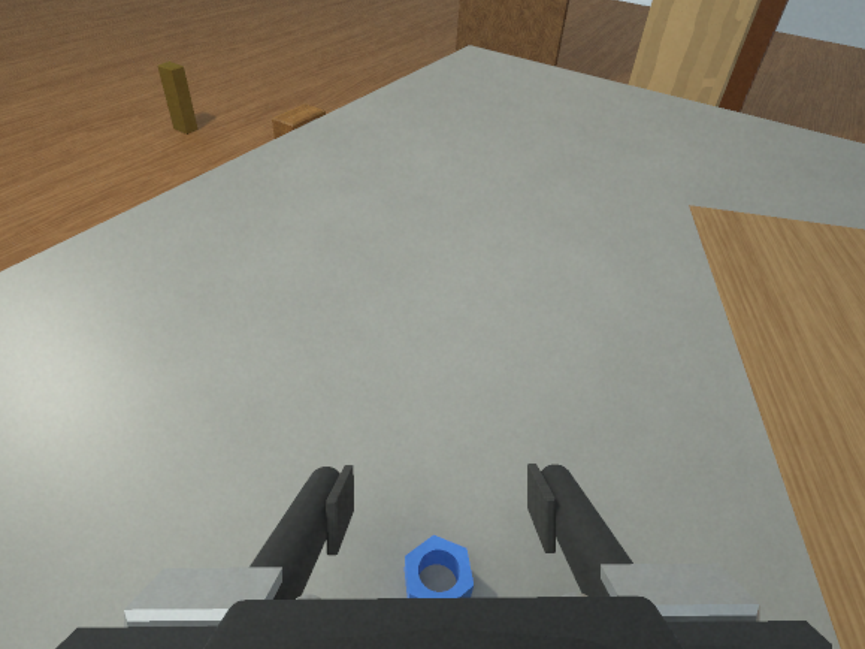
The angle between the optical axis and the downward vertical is 47 deg.
